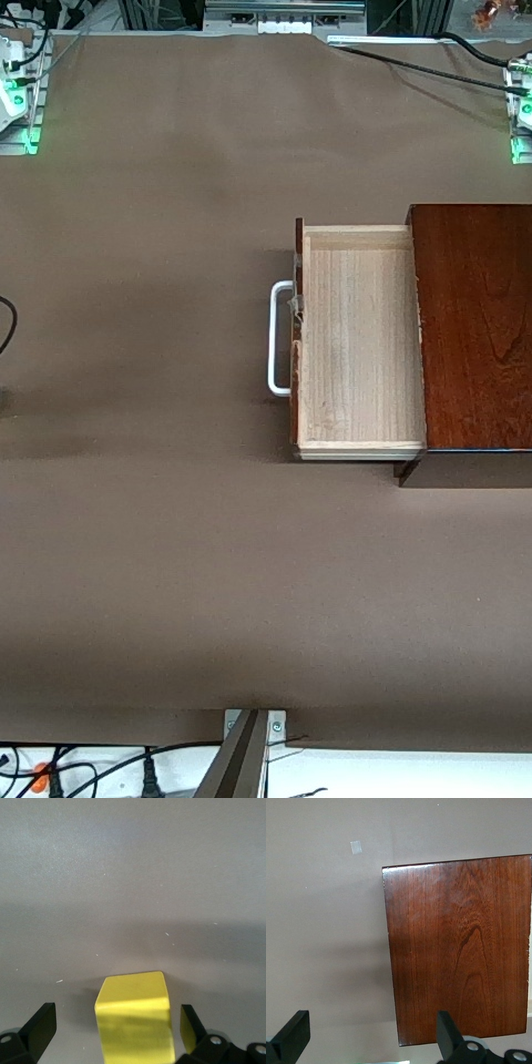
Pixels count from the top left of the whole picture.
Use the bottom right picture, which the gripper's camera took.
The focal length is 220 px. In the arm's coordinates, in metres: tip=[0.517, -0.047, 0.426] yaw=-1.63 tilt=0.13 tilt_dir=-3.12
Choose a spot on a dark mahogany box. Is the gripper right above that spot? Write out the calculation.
Dark mahogany box: pixel (458, 948)
Spot straight below the gripper: (381, 922)
Error right in the image ≈ 0.140 m
Error up in the image ≈ -0.018 m
Image right, in the arm's axes = (cos(yaw), sin(yaw)) = (cos(-1.63), sin(-1.63)) = (-0.059, -0.998)
Image up, in the arm's axes = (-sin(yaw), cos(yaw)) = (0.998, -0.059)
Move = error right × image right + error up × image up = 0.140 × (-0.059, -0.998) + (-0.018) × (0.998, -0.059) = (-0.026, -0.139) m
New position = tip + move = (0.517, -0.047) + (-0.026, -0.139) = (0.491, -0.186) m
Distance to move = √((-0.026)² + (-0.139)²) = 0.141 m
Lined up (within 0.02 m)? 0.141 ≥ 0.02, so no
